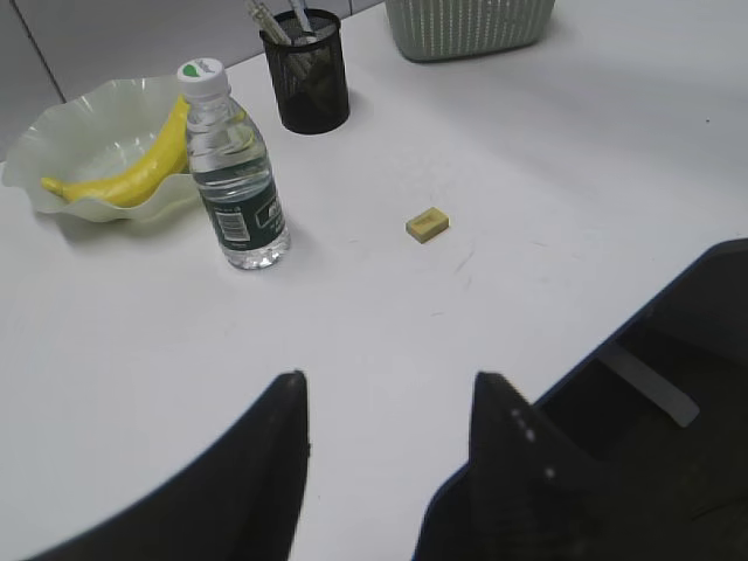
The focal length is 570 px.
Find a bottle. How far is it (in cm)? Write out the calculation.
Pixel: (236, 175)
Edge pixels: (201, 59), (257, 267)
Size in pixels = √((257 − 201)² + (267 − 59)²) = 215 px
Physical size ≈ 17.0 cm
Depth = focal length × physical size / size in pixels = 570 × 17.0 / 215 = 45.1 cm
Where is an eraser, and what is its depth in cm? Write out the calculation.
Pixel: (426, 222)
Edge pixels: (410, 235), (445, 214)
Size in pixels = √((445 − 410)² + (235 − 214)²) = 41 px
Physical size ≈ 3.6 cm
Depth = focal length × physical size / size in pixels = 570 × 3.6 / 41 = 50.0 cm
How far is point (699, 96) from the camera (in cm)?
60.8
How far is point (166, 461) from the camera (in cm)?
37.6
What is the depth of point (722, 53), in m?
0.661
